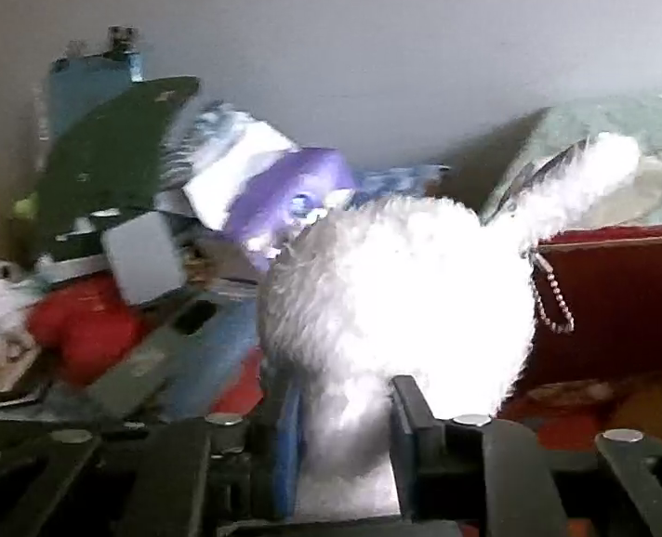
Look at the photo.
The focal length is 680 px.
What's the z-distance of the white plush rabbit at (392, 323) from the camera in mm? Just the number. 139
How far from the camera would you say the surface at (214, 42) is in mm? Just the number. 883
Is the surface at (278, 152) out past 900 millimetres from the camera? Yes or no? No
